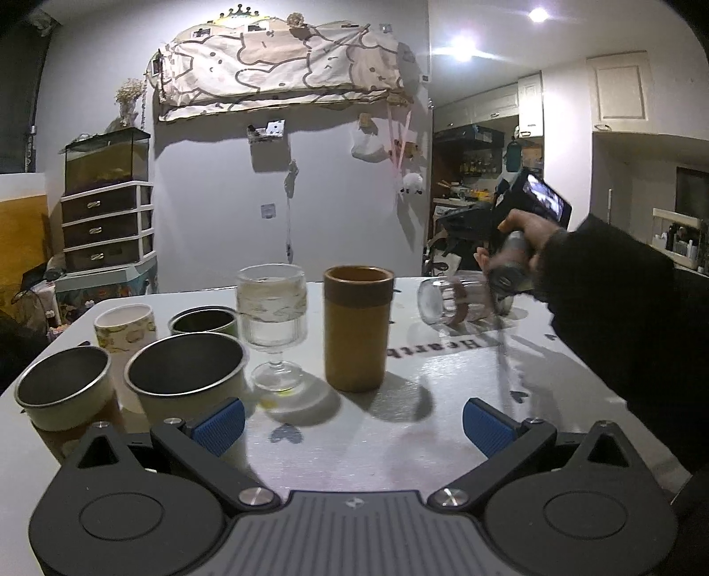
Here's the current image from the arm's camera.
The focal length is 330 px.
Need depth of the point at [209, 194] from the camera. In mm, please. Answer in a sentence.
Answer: The distance between the lens and the point at [209, 194] is 1102 mm.
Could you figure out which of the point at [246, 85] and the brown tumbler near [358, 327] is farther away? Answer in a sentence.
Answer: Between the point at [246, 85] and the brown tumbler near [358, 327], the object deeper in the scene is the point at [246, 85].
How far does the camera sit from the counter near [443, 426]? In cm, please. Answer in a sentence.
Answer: The counter near [443, 426] has a depth from the camera of 29.4 cm.
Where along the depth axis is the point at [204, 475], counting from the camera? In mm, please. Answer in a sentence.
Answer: The point at [204, 475] has a depth from the camera of 66 mm.
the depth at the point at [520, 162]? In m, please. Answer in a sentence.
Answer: The distance from the camera to the point at [520, 162] is 2.353 m.
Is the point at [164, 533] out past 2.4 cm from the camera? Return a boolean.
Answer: true
